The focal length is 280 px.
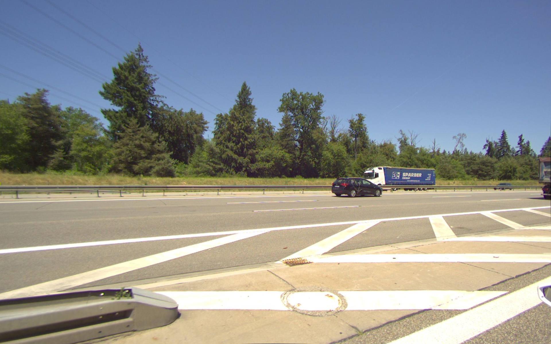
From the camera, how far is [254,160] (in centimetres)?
7143

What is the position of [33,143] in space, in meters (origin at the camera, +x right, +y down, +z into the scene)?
(-45.70, -5.48, 52.88)

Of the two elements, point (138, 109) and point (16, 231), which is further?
point (138, 109)

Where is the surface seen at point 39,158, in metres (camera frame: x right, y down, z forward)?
(-45.36, -2.91, 53.73)

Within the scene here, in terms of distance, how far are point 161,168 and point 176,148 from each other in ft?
66.0

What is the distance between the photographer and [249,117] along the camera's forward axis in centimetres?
7423

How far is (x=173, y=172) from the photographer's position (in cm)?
5600

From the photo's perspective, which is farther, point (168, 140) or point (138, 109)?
point (168, 140)

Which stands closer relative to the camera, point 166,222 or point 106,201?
point 166,222

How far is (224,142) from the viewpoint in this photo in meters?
67.6

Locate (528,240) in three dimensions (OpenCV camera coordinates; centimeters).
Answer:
(612, 155, 689)

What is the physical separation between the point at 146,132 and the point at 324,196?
47970 mm

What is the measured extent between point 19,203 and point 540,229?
64.7 ft

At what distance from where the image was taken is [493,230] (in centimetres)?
823

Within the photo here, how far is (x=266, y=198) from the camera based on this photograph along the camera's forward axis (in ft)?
57.3

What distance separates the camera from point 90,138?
50718 millimetres

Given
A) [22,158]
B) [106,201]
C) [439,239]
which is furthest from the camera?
[22,158]

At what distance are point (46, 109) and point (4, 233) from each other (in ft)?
207

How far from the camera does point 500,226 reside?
8.95 meters

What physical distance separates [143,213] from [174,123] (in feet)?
208

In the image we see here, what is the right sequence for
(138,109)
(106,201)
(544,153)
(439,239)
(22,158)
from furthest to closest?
(138,109) → (22,158) → (544,153) → (106,201) → (439,239)

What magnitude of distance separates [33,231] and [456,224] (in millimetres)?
11936

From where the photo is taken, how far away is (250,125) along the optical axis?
71506 mm
